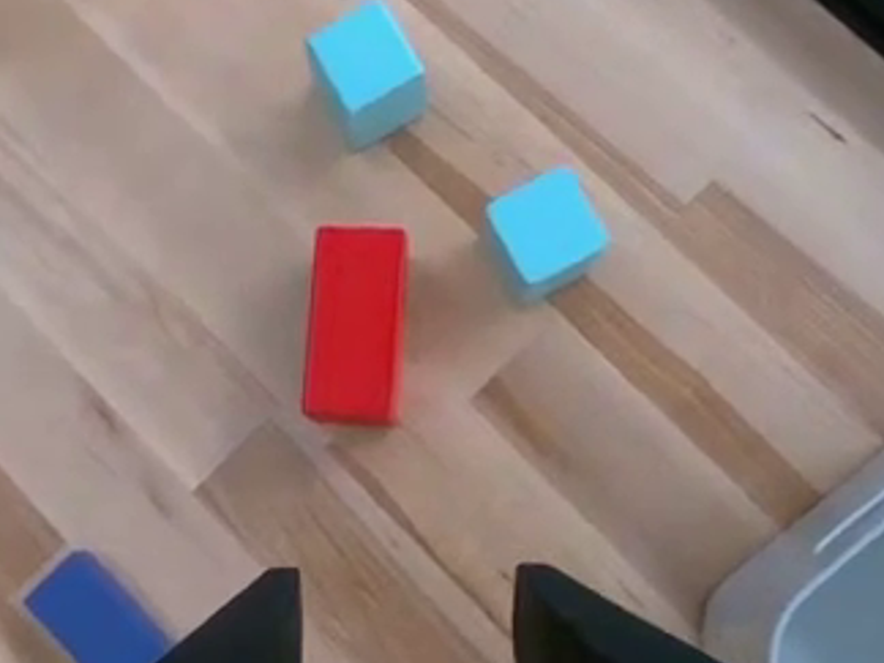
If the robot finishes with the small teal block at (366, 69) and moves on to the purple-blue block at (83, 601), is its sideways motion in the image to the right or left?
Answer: Left.
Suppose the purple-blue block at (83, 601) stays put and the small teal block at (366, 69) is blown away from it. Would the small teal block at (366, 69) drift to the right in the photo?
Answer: Yes.
